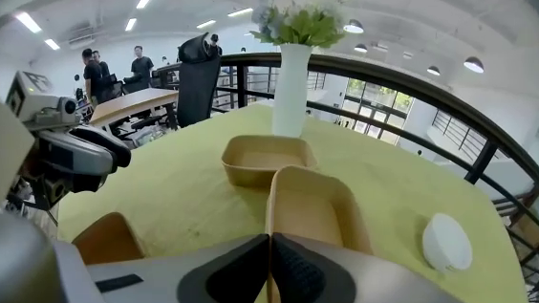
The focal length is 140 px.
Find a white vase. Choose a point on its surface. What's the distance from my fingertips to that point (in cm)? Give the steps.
Where the fingertips would meet: at (263, 229), depth ≈ 10.7 cm
White vase: at (291, 92), depth ≈ 34.4 cm
Forward = object depth − fingertip depth = 34.4 − 10.7 = 23.7 cm
Right of the fingertips ≈ 5.7 cm
Down from the fingertips ≈ -22.9 cm
Distance = √(forward² + right² + down²) = √(23.7² + 5.7² + (-22.9)²) = 33.4 cm
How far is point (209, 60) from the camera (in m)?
0.725
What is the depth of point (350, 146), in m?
0.395
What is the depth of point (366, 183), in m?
0.269
